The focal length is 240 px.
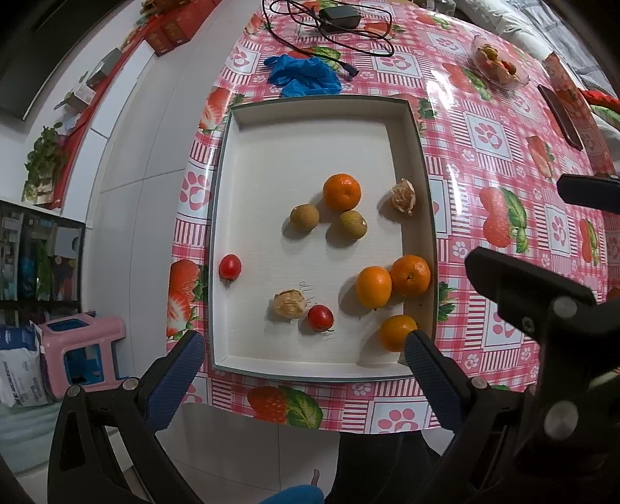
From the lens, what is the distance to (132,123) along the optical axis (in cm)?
102.0

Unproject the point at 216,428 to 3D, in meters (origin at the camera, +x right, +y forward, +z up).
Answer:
(-0.369, 0.778, -0.688)

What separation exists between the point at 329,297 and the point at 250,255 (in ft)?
0.301

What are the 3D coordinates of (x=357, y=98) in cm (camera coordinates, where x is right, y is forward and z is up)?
(6.0, 21.8, 18.6)

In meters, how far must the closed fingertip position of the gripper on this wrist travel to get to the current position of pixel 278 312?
0.094

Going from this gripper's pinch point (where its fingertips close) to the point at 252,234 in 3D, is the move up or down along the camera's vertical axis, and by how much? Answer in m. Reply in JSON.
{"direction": "up", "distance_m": 0.066}

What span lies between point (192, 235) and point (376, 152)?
0.227 metres

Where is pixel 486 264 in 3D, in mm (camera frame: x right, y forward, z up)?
(61, 63, 0)

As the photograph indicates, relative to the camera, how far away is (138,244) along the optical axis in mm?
922

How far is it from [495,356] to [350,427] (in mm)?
188

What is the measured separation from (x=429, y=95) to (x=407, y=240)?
0.731ft

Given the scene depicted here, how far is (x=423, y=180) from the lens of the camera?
201 millimetres

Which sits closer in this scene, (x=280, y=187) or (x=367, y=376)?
(x=367, y=376)

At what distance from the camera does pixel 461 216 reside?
0.725 ft

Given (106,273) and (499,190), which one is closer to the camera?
(499,190)

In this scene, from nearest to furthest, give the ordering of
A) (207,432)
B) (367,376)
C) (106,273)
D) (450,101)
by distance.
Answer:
(367,376), (450,101), (207,432), (106,273)

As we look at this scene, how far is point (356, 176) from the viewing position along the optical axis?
238mm

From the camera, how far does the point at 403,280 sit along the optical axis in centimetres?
19.7

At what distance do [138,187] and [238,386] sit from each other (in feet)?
3.852

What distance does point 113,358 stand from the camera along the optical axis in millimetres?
882

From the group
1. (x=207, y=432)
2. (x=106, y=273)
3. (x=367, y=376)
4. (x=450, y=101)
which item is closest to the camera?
(x=367, y=376)

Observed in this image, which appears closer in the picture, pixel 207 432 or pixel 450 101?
pixel 450 101

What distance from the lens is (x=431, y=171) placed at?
0.231m

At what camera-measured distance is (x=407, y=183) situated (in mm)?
200

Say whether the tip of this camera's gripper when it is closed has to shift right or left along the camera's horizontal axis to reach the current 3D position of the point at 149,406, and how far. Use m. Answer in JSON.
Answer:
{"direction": "left", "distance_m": 0.053}

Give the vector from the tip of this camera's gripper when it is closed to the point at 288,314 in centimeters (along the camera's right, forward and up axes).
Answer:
(-1.5, 8.6, -1.1)

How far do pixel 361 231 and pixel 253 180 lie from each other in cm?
13.2
